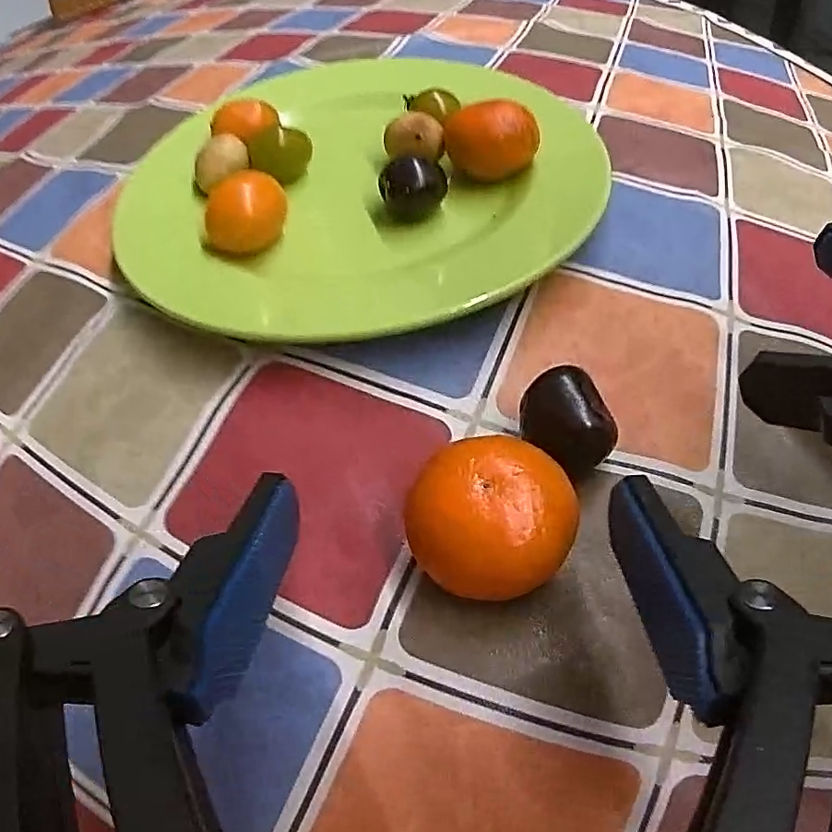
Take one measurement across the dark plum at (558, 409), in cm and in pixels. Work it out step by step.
True size ≈ 3.0 cm
Edges: (531, 382), (607, 458)
Size in pixels = √((607 − 531)² + (458 − 382)²) = 107 px
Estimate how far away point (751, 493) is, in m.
0.149
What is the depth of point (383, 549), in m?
0.141
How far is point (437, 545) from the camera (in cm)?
11.3
